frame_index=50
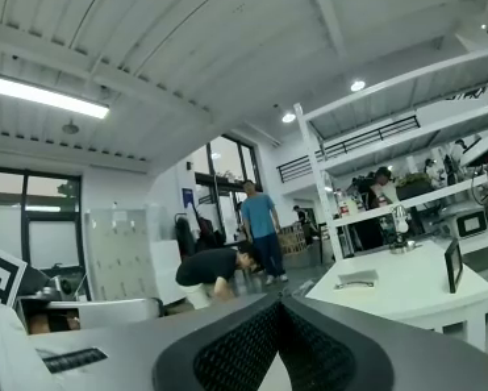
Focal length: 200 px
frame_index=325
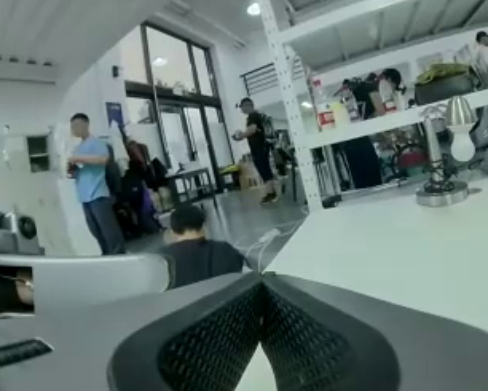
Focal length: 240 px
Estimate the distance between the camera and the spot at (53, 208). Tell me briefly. 240cm.
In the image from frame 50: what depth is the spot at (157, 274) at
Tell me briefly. Roughly 300cm.
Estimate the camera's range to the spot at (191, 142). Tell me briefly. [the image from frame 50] About 313cm from the camera.
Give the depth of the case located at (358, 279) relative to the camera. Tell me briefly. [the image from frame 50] The case located at (358, 279) sits about 60cm away.
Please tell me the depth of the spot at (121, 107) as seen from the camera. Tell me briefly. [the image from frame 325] Roughly 361cm.
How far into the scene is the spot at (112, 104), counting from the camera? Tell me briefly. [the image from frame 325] It's about 347cm away.
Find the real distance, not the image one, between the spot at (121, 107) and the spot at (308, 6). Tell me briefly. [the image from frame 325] Looks like 347cm.
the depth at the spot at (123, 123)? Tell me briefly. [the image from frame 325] Around 362cm.
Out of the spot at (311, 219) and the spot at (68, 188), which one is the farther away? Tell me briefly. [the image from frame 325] The spot at (68, 188) is the farther one.
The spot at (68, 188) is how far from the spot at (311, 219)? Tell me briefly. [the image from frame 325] Just about 289cm.
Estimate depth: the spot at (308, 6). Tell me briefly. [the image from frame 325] I'd say 115cm.
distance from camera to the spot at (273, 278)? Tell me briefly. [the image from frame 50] It's about 302cm away.
